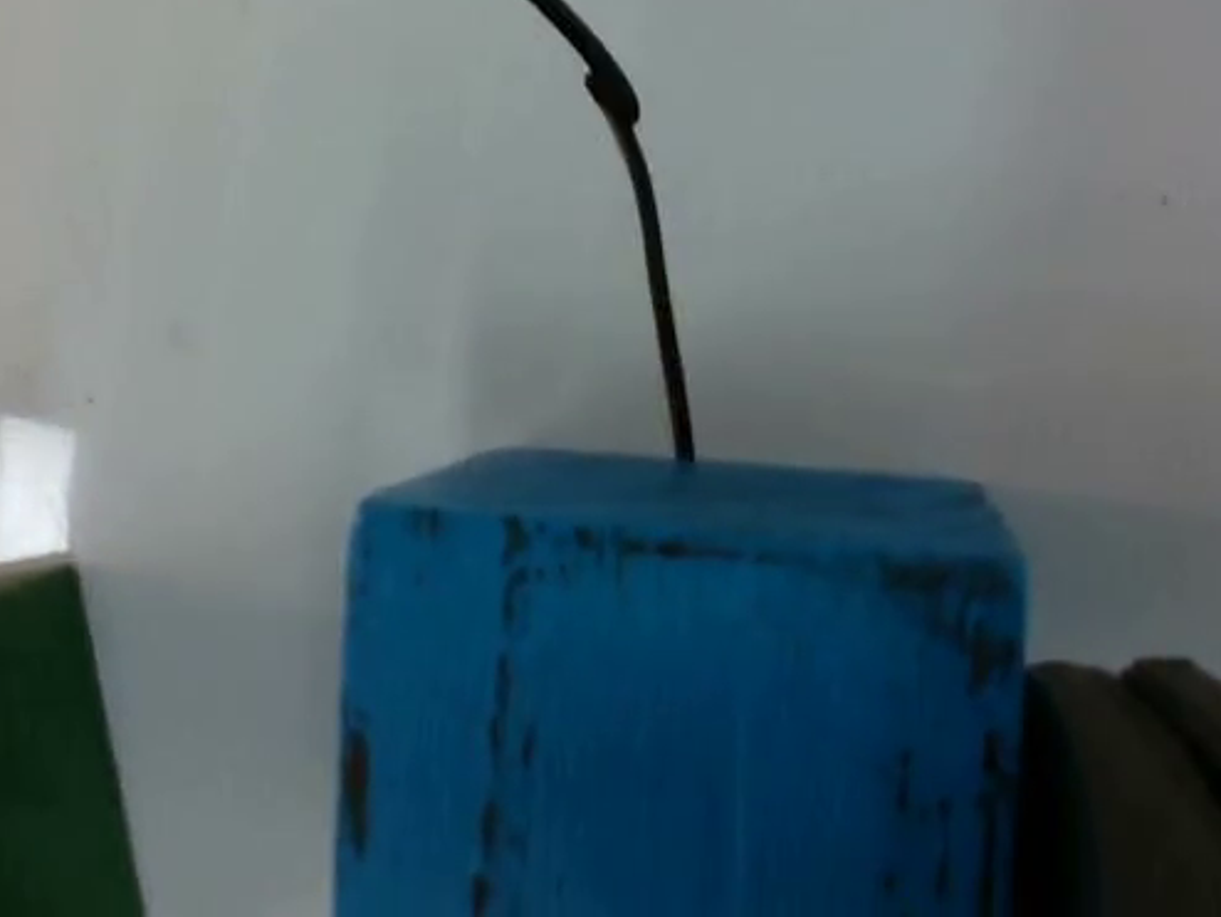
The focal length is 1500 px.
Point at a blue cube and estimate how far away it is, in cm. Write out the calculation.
Position in the image: (658, 688)
Edges: (347, 683), (1022, 683)
Size in the image = 1022 - 347 = 675 px
Real size ≈ 4.8 cm
Distance from the camera = focal length · real size / size in the image = 1500 · 4.8 / 675 = 10.7 cm
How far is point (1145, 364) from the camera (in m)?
0.155
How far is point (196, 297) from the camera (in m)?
0.180
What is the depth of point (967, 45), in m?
0.158
